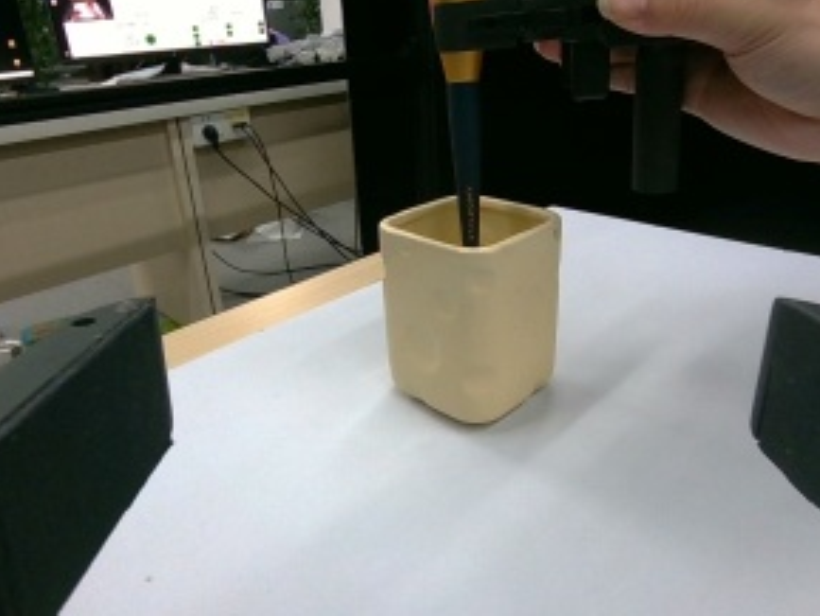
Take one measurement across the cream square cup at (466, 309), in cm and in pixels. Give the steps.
True size: about 9.6 cm
Edge pixels: (387, 309), (557, 309)
Size in pixels = 557 - 387 = 170 px
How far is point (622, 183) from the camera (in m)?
1.23
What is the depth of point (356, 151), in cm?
145.0
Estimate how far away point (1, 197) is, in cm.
129.7
